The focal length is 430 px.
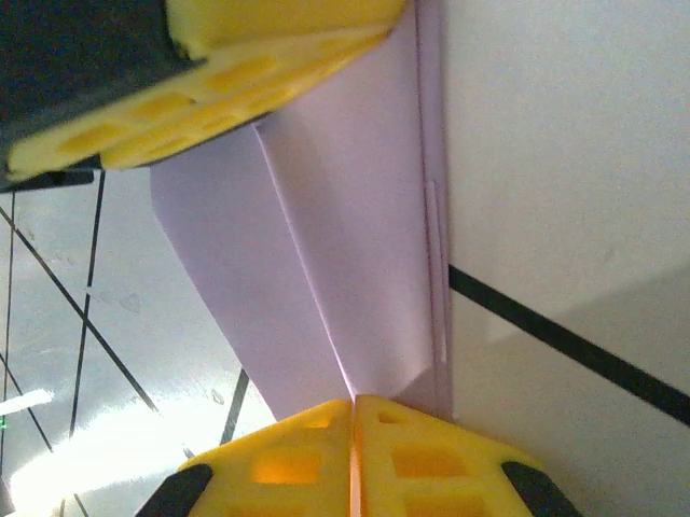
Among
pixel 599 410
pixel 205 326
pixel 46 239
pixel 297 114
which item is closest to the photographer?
pixel 599 410

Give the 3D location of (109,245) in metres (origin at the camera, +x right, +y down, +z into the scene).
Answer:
(-0.092, -0.007, 0.165)

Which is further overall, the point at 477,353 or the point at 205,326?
the point at 205,326

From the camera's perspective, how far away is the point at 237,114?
0.285ft

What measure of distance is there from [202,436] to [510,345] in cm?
10.7

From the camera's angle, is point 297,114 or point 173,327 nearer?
point 297,114

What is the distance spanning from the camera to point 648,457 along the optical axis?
0.206 feet

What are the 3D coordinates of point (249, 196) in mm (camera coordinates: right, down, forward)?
(-25, -17, 111)

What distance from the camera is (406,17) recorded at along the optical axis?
78 mm

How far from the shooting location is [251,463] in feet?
0.217

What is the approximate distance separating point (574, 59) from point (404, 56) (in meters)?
0.030

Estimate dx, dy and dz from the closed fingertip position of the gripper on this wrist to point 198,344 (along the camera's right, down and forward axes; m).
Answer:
(-0.048, -0.009, 0.040)

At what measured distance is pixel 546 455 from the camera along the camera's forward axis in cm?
7.2

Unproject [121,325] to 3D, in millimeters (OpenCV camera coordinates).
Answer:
(-87, 25, 165)

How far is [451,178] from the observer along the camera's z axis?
7.8cm

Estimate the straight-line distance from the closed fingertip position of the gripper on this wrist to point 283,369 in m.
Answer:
0.026

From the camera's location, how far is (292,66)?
68 millimetres

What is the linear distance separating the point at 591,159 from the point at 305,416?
0.065m

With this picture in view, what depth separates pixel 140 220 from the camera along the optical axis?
0.148 metres

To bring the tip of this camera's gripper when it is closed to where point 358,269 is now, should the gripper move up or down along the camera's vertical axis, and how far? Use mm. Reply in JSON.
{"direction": "up", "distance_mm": 33}

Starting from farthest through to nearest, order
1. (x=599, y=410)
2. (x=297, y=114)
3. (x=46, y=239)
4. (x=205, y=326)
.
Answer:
(x=46, y=239) → (x=205, y=326) → (x=297, y=114) → (x=599, y=410)

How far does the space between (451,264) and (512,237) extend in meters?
0.012

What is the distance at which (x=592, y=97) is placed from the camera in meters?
0.063

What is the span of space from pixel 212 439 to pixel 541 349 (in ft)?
0.347

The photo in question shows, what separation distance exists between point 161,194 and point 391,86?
0.283ft

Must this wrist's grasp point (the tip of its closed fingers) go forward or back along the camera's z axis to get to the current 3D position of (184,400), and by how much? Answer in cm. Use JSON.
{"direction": "forward", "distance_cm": 4.8}

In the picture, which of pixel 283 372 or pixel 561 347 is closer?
pixel 561 347
